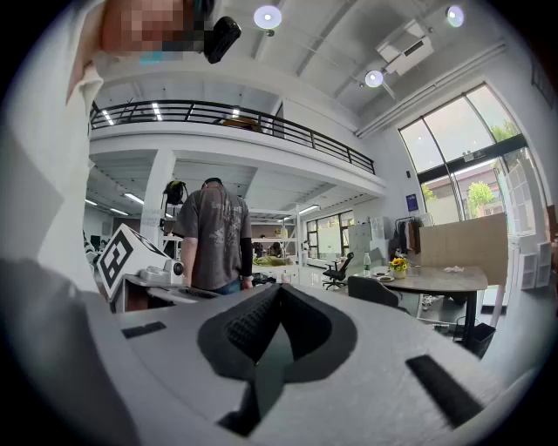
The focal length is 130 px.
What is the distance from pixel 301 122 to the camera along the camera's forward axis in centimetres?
303.2

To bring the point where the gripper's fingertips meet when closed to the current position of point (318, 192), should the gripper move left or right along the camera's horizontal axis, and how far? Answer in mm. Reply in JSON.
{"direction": "right", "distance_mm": 1150}

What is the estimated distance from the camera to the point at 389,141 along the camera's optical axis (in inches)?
128.46

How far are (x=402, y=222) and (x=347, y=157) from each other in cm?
236.7

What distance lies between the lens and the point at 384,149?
3476 millimetres

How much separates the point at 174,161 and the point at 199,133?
57.0 cm

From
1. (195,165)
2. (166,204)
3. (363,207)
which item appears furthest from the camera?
(363,207)

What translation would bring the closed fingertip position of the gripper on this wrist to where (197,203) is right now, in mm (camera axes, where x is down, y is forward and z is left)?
(-146, 619, 503)

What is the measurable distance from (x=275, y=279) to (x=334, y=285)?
7.309 ft

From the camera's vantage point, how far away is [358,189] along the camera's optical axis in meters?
3.164

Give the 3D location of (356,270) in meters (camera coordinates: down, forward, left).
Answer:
(1.610, 3.589, -2.335)

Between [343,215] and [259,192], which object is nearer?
[259,192]

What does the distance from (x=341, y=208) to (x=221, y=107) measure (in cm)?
526.9

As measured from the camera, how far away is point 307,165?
7.711 feet

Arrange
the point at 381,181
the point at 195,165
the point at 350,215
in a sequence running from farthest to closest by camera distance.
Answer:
the point at 350,215
the point at 381,181
the point at 195,165

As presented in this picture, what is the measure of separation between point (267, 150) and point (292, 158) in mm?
479

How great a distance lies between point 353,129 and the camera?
3.891 m

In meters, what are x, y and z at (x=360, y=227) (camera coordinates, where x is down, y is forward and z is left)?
(0.312, 4.024, -2.686)

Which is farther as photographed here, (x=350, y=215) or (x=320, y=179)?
(x=350, y=215)

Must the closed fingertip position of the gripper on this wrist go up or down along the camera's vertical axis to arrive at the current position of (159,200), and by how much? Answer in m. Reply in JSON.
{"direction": "up", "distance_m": 0.280}

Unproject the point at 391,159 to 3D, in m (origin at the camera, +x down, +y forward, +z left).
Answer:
(-1.892, 3.271, -3.576)

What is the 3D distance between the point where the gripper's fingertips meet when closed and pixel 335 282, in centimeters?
419.3

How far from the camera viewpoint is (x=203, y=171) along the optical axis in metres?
2.637

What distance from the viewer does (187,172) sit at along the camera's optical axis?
2.559 metres

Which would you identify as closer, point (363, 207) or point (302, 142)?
point (302, 142)

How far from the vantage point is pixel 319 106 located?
10.951ft

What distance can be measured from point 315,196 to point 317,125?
2151 millimetres
